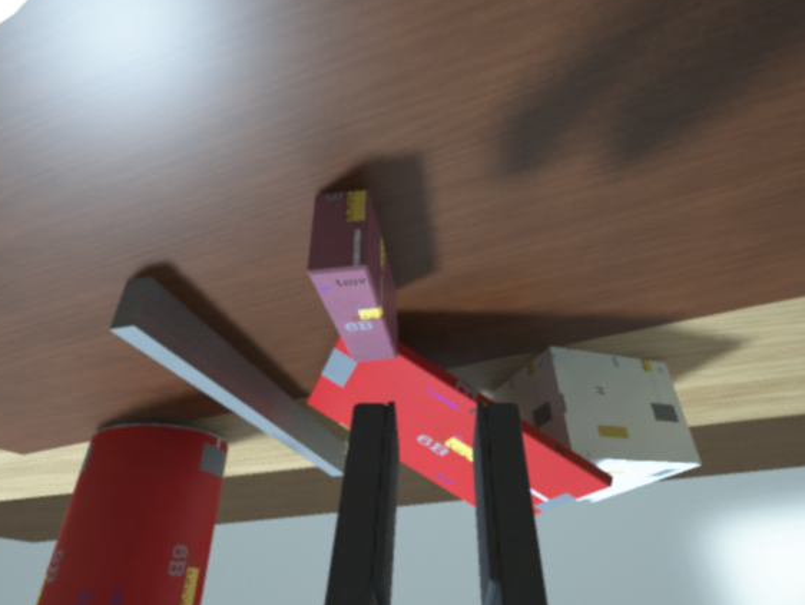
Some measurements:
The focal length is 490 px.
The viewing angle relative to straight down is 58°.
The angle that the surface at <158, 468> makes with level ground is 90°.
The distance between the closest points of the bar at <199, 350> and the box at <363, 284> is 63 mm.
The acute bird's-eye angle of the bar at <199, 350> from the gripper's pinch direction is 80°.
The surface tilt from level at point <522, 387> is 90°.
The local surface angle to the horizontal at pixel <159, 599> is 90°.
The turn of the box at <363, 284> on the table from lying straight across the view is 82°.
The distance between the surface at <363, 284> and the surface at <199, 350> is 96 mm.
